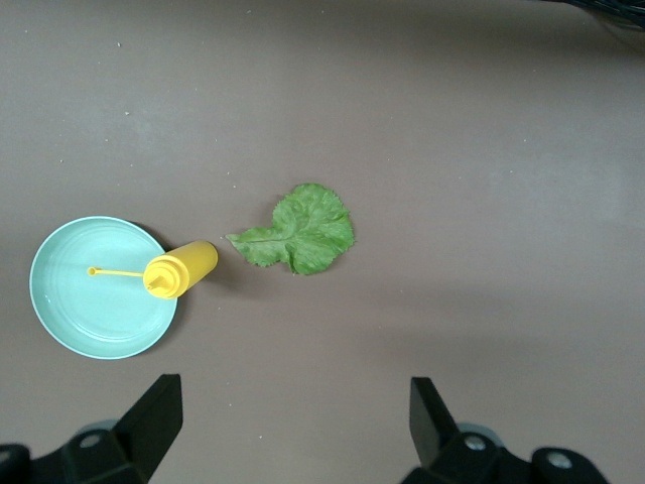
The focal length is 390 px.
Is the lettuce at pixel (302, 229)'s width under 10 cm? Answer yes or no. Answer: no
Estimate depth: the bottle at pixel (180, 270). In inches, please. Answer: 16.7
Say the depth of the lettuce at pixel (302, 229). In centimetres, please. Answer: 53.8
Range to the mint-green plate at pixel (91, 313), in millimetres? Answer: 549
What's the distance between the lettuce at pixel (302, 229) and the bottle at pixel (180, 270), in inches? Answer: 7.0
